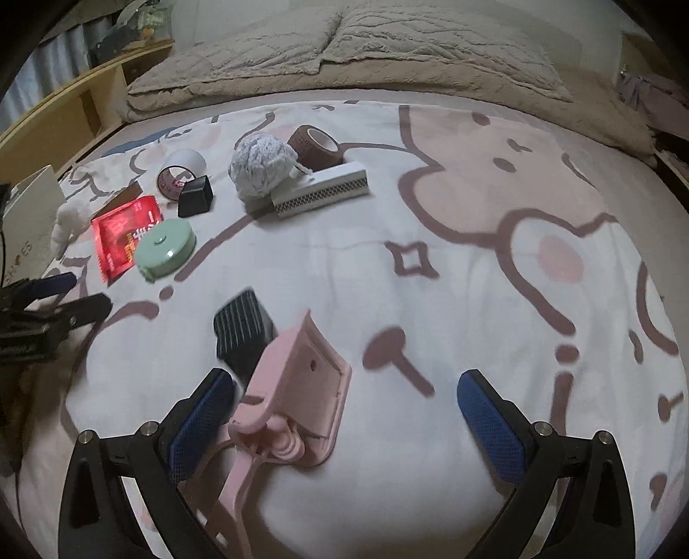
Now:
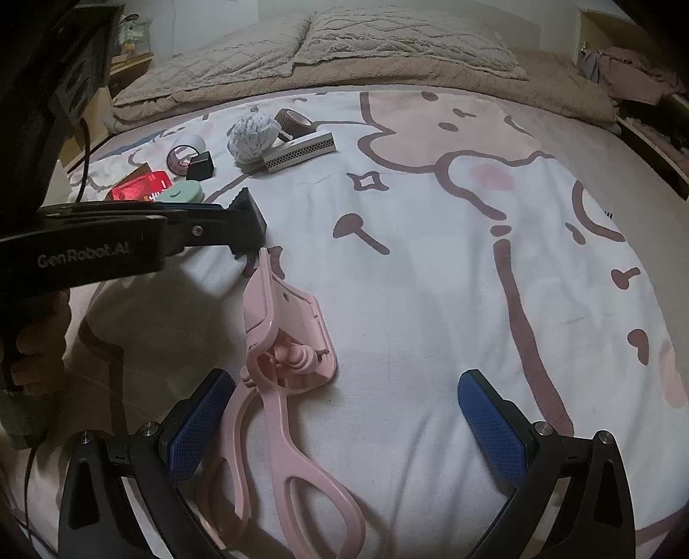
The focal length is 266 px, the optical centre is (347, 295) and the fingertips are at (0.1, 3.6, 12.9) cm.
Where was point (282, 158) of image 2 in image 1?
[297, 200]
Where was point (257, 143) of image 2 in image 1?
[263, 180]
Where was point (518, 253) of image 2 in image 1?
[578, 390]
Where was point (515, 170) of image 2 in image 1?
[583, 245]
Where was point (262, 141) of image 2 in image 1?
[270, 177]
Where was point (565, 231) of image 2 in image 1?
[628, 347]
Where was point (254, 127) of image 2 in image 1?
[258, 158]
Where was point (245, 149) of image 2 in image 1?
[247, 187]
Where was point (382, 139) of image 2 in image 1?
[428, 180]
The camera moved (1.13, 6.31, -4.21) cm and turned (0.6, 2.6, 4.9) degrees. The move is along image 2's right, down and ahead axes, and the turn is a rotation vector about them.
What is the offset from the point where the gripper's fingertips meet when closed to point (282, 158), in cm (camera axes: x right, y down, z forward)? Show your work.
Match in image 1: (297, 200)
Lens distortion: too large to triangulate
Depth by eye ≈ 20.4 cm
Right of the camera ≈ -5.6 cm
Down from the camera ≈ -12.0 cm
From the fingertips = (right, down, depth) - fingertips = (-5.6, -12.0, 20.4) - (0.1, 3.6, 12.9) = (-5.7, -15.6, 7.5) cm
Is that point where the fingertips would close? no
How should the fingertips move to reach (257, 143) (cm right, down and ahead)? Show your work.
Match in image 1: (263, 180)
Lens distortion: too large to triangulate
Depth by eye ≈ 18.5 cm
Right of the camera ≈ -7.5 cm
Down from the camera ≈ -12.6 cm
From the fingertips = (right, down, depth) - fingertips = (-7.5, -12.6, 18.5) - (0.1, 3.6, 12.9) = (-7.6, -16.2, 5.6) cm
Is that point where the fingertips would close? no
